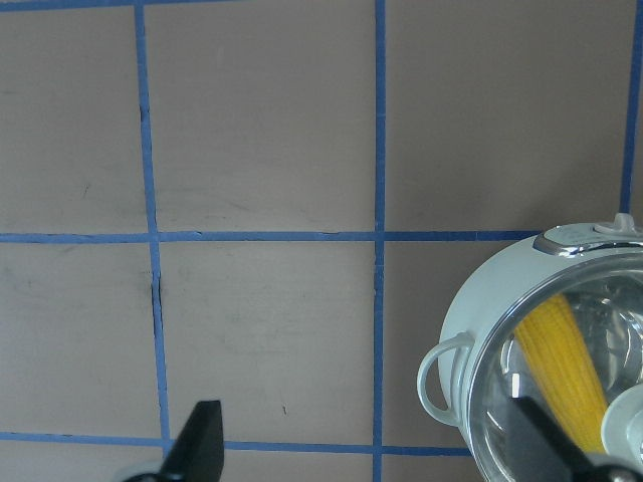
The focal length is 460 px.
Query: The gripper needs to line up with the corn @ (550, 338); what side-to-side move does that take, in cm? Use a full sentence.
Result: The left/right gap between the gripper fingers and the corn @ (550, 338) measures 17 cm right.
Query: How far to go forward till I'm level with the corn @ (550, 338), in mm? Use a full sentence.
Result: Looking down the gripper's axis, the fingertips are behind the corn @ (550, 338) by 218 mm.
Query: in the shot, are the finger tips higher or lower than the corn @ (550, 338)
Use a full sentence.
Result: The finger tips are lower in the shot.
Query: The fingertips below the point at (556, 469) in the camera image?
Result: No.
